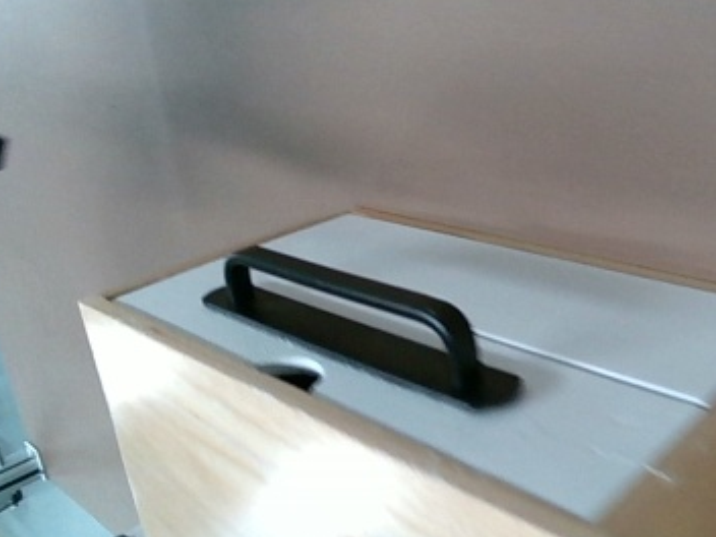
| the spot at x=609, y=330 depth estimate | 339 millimeters |
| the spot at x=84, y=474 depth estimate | 1351 millimeters |
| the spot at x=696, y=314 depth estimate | 344 millimeters |
